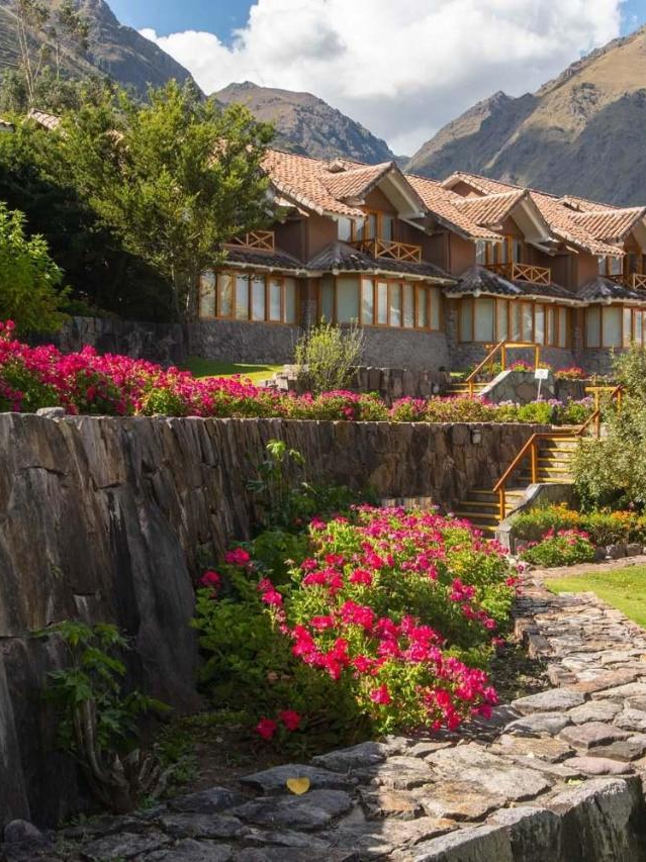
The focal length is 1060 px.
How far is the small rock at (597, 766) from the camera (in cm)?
556.6
